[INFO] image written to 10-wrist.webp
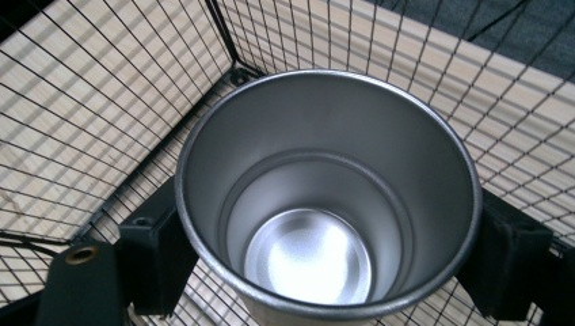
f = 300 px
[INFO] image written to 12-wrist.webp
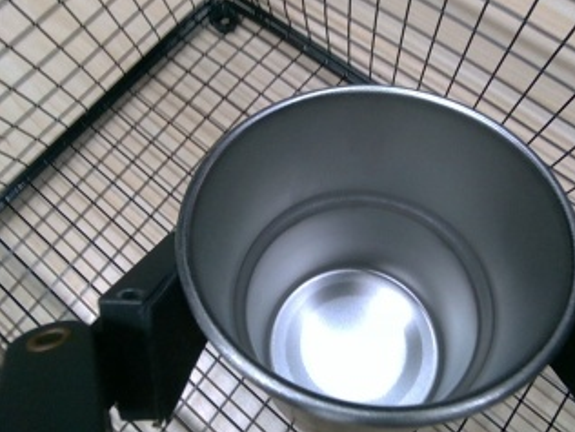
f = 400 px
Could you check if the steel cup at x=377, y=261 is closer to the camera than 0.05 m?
nope
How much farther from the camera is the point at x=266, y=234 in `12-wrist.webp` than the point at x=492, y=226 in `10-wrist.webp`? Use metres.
0.040 m
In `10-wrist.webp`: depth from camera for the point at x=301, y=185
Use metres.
0.129 m
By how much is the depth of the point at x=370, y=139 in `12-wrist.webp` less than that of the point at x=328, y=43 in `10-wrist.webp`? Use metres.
0.141 m
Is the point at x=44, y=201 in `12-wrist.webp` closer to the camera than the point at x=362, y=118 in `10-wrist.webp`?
nope
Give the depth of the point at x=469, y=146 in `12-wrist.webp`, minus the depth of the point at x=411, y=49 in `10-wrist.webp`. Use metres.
-0.160 m
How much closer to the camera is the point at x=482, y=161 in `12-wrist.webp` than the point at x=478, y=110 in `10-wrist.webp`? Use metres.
0.130 m
